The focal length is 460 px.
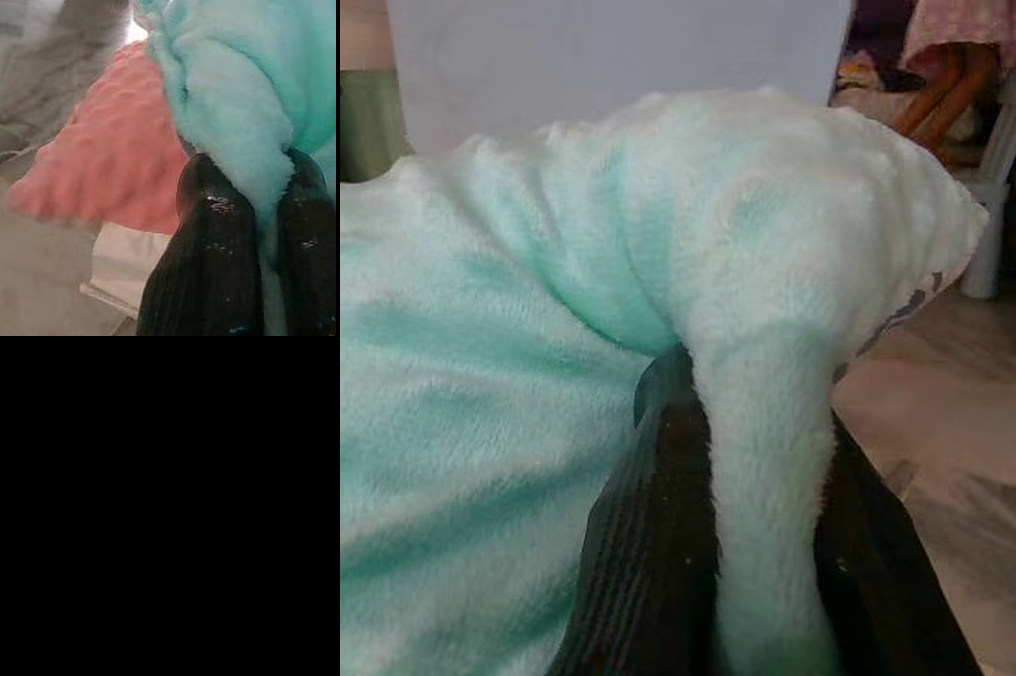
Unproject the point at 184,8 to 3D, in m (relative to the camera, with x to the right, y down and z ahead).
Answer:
(0.005, -0.045, 0.127)

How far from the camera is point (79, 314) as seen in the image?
60.9cm

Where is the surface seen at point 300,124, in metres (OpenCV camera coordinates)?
(0.030, -0.010, 0.101)

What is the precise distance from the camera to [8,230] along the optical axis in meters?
0.69

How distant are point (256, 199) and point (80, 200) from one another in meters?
0.17

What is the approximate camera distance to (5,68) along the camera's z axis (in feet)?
3.43

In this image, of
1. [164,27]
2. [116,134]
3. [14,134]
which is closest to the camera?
[164,27]

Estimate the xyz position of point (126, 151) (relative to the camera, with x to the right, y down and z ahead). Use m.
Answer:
(-0.020, -0.008, 0.235)

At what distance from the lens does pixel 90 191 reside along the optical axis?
23.3 centimetres

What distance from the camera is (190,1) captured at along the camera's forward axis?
0.13 meters

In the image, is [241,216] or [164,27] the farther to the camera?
[164,27]

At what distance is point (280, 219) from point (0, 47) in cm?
116.3

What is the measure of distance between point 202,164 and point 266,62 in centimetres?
3.1

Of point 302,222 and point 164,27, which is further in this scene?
point 164,27

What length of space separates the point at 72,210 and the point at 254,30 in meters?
0.16

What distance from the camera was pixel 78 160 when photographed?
235mm

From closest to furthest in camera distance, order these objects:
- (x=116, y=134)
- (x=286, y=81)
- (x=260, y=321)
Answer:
1. (x=260, y=321)
2. (x=286, y=81)
3. (x=116, y=134)

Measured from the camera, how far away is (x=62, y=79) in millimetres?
1073

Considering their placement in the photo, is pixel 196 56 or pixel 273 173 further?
pixel 196 56

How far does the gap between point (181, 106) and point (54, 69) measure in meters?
1.07

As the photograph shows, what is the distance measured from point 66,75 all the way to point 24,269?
0.56 metres

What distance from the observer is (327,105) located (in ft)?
0.34

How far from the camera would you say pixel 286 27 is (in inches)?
4.12
